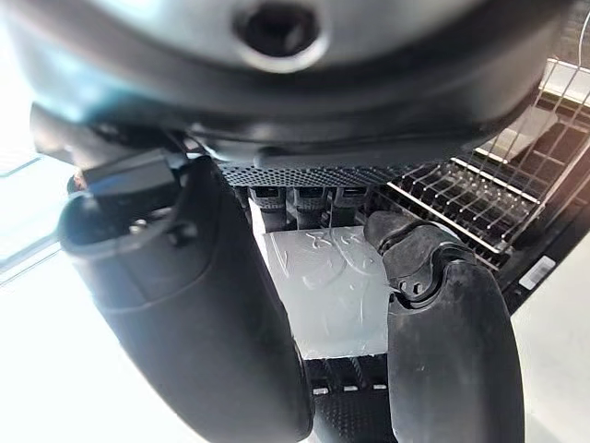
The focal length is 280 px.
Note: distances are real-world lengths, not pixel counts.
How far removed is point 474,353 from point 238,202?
0.07 metres

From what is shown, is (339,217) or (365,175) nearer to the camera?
(365,175)

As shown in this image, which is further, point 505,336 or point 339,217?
point 339,217

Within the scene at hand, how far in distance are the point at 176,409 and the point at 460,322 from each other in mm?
78

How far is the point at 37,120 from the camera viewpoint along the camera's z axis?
0.164 ft

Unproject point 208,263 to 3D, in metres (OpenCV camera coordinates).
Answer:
(-0.019, 0.007, 0.061)

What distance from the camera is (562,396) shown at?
0.27 metres

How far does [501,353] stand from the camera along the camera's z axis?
3.00 inches

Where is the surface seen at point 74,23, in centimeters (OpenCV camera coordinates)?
(-3.2, -3.0, 4.0)

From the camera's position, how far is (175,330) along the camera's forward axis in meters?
0.06

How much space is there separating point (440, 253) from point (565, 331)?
13.51 inches

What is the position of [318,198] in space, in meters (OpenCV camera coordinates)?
(0.010, -0.014, 0.119)

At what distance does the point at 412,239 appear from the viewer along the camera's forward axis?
0.09 m

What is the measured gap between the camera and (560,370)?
0.916ft

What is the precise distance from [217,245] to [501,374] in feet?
0.27

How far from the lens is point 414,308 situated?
0.271 feet

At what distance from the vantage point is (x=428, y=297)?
0.267 feet

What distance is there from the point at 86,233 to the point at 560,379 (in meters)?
0.41

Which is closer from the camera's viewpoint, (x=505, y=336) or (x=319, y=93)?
(x=319, y=93)

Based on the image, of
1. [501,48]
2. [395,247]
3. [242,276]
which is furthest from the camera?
[395,247]

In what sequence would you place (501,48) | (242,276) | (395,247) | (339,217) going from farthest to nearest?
1. (339,217)
2. (395,247)
3. (242,276)
4. (501,48)

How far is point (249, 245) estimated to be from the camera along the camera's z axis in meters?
0.07
